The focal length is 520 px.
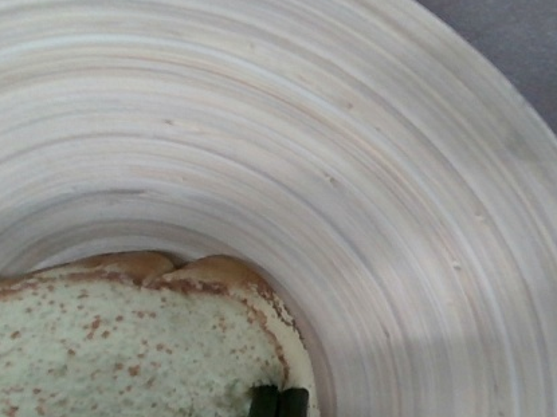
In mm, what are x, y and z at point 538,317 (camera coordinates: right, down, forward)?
(71, 30, 136)

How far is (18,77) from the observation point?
0.145 m

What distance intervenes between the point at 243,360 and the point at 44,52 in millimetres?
99

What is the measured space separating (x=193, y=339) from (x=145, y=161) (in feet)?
0.172

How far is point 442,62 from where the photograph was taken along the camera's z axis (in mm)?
122

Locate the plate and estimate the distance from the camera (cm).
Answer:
(283,132), 14.1 cm

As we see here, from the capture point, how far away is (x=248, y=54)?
13.4cm

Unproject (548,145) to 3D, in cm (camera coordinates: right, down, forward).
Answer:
(6.4, -1.5, 12.0)

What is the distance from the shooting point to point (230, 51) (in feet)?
0.443

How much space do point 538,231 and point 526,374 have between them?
4.3cm

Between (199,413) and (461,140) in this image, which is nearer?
(461,140)

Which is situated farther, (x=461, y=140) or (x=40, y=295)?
(x=40, y=295)

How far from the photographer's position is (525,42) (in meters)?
0.159

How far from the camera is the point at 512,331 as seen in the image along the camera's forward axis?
13.9 cm

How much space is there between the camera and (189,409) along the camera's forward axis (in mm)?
150

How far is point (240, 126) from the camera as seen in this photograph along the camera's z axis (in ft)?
0.469

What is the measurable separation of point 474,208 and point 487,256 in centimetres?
1.4
